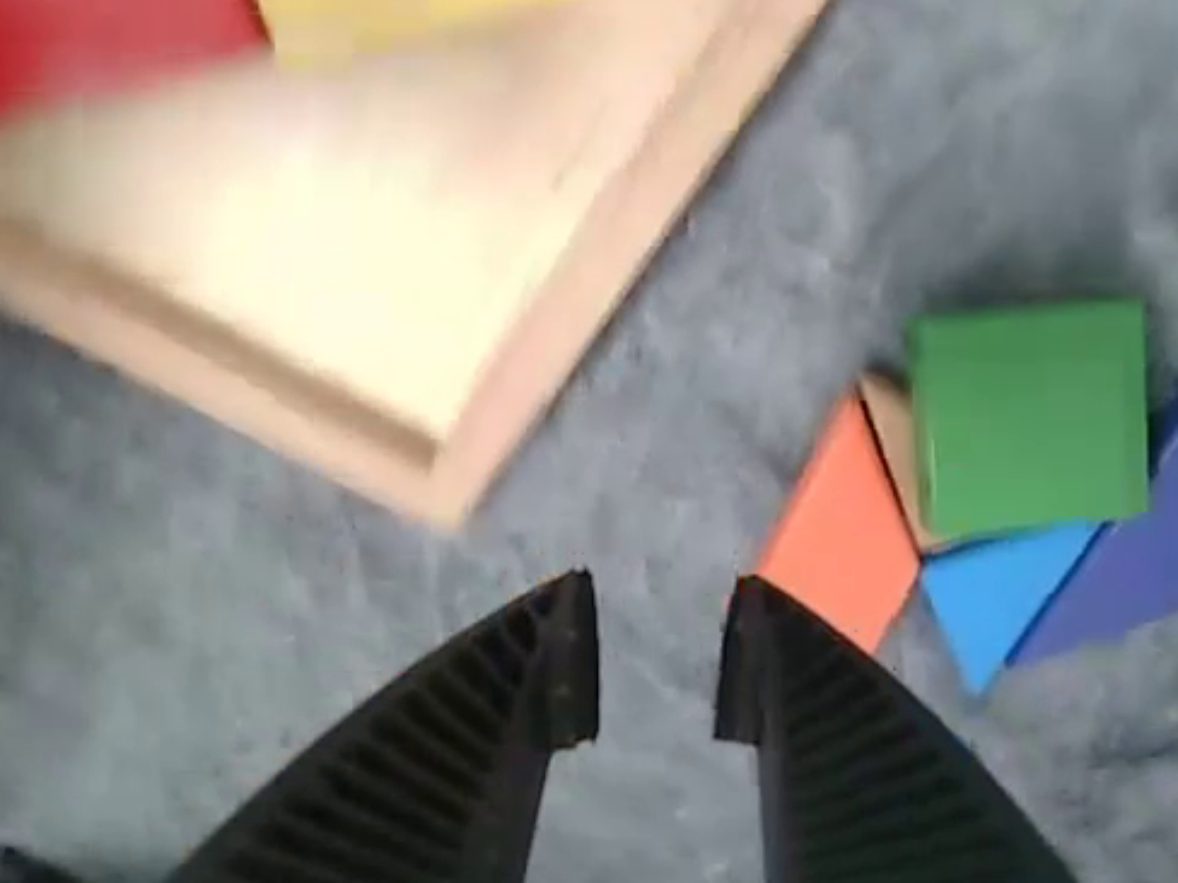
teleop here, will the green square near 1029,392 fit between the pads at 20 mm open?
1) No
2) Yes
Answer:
1) No
